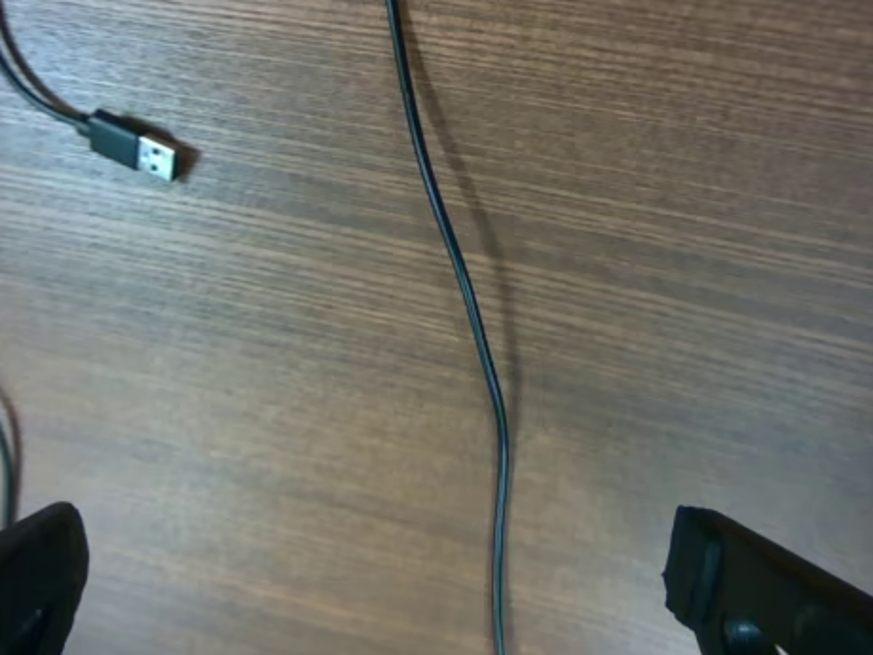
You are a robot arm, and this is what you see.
Under 9.9 centimeters from my fingertips to the USB plug @ [124, 141]?
A: No
B: Yes
Answer: A
